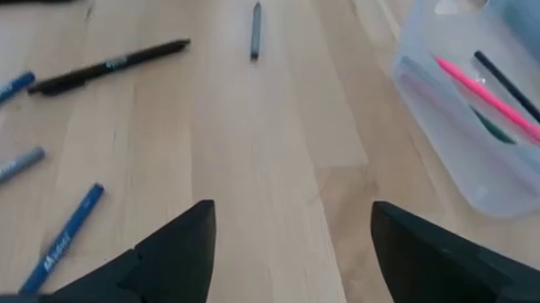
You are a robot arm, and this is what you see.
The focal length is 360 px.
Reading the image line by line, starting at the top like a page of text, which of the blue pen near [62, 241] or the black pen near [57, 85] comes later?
The blue pen
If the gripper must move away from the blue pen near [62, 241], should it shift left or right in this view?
Right
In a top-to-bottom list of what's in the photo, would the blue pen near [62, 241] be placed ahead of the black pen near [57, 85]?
No
